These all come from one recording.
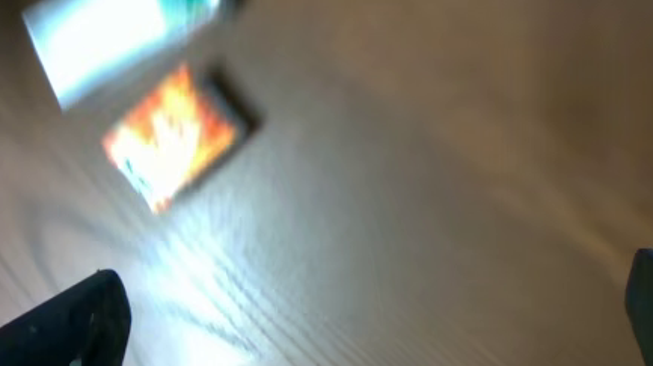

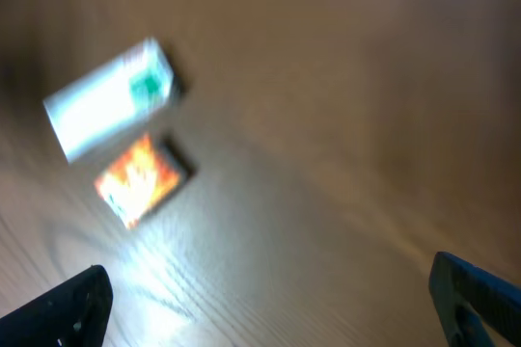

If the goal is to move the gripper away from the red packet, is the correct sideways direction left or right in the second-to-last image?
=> Right.
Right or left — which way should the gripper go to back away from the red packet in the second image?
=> Right.
